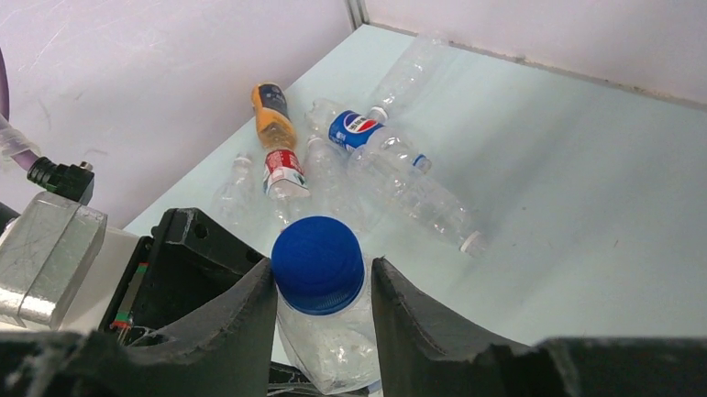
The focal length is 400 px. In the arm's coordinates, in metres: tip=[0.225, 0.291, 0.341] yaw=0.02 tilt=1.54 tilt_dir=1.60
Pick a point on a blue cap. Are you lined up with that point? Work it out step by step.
Blue cap: pixel (317, 263)
Going straight down, the gripper lands at: (323, 267)
Error right in the picture: about 0.007 m
Error up in the picture: about -0.014 m
Picture right, in the arm's axes = (cos(yaw), sin(yaw)) = (cos(0.02), sin(0.02)) = (1.000, 0.020)
Picture up, in the arm's axes = (-sin(yaw), cos(yaw)) = (-0.020, 1.000)
Move = error right * picture right + error up * picture up = 0.007 * (1.000, 0.020) + (-0.014) * (-0.020, 1.000) = (0.007, -0.014) m
New position = tip + move = (0.225, 0.291) + (0.007, -0.014) = (0.232, 0.277) m
Distance to move = sqrt(0.007^2 + (-0.014)^2) = 0.016 m
Lined up (within 0.02 m)? 0.016 < 0.02, so yes
